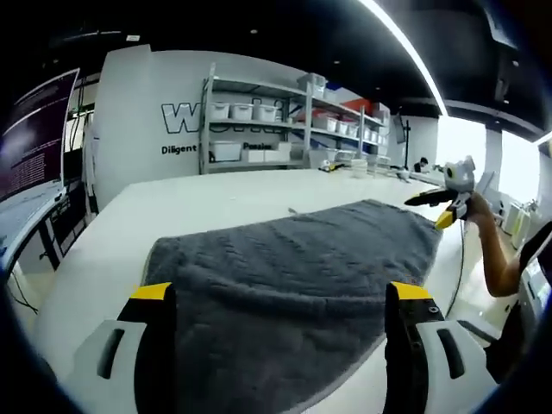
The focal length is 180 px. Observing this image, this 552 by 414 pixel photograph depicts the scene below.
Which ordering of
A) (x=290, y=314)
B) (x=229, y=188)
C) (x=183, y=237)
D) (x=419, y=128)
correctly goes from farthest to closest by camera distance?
(x=419, y=128)
(x=229, y=188)
(x=183, y=237)
(x=290, y=314)

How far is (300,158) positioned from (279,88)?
120.8 cm

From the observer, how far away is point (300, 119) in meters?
3.144

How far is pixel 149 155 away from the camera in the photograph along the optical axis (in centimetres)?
203.7

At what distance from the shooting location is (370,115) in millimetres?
4343

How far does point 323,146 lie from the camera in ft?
12.217

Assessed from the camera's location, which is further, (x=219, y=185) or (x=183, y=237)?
(x=219, y=185)

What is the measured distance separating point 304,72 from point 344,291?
4.039 m

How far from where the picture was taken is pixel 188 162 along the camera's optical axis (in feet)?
7.916

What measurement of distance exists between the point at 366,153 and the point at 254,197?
489.7cm

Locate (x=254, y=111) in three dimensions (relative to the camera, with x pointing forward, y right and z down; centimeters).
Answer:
(231.9, -36.4, -133.7)

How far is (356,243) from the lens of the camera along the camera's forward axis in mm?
322

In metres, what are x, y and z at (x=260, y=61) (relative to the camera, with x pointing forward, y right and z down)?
(2.477, -0.350, -2.563)

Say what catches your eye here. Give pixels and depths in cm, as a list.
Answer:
- dark grey towel (293, 266): 25.6 cm
- white table (190, 203): 52.2 cm

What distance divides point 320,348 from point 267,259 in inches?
6.34

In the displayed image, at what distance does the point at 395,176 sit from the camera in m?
1.589

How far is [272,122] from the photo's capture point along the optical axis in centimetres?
232.0

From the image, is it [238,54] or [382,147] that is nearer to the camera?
[238,54]
